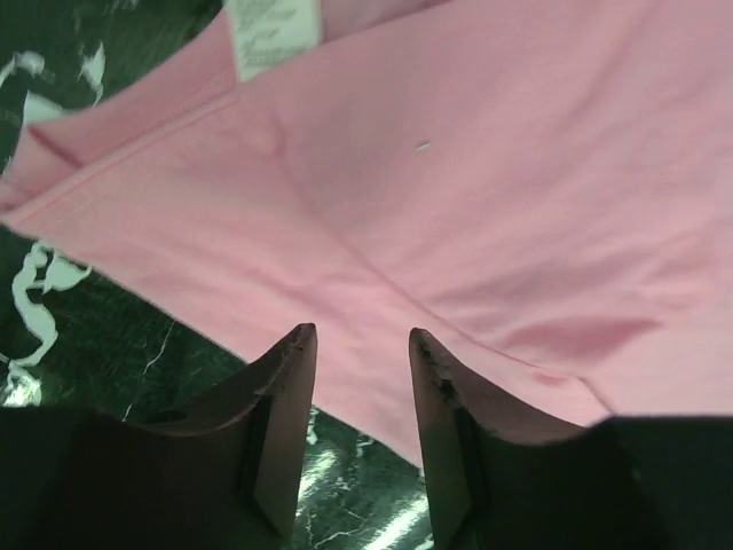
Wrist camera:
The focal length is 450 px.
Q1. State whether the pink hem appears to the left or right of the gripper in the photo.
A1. right

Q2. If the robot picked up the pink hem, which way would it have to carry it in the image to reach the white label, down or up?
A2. up

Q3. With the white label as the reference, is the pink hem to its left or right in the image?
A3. right

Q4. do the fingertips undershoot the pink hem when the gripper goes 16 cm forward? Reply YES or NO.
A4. NO

